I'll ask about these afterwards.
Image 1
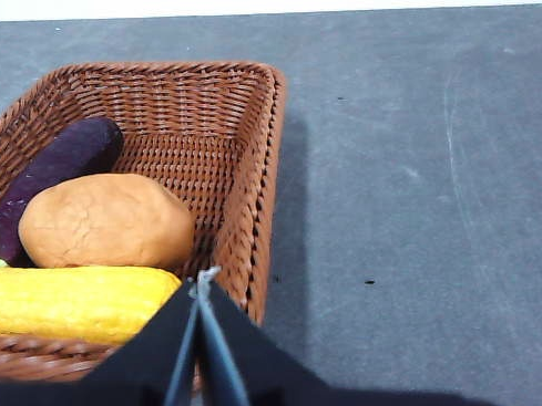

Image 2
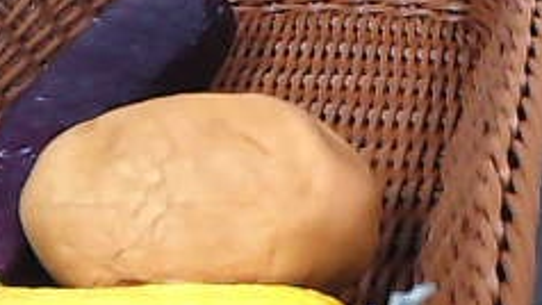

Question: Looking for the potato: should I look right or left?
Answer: Left

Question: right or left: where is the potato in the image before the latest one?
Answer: Left

